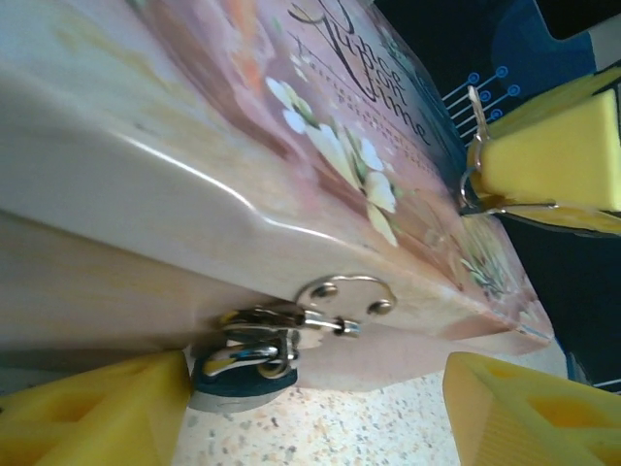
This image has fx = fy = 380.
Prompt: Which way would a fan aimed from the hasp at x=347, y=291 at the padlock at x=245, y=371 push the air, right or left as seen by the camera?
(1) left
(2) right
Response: (1) left

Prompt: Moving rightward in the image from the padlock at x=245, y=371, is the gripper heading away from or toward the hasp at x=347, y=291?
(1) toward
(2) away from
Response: (1) toward

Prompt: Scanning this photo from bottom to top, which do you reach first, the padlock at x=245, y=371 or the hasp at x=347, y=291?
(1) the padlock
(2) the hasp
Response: (1) the padlock

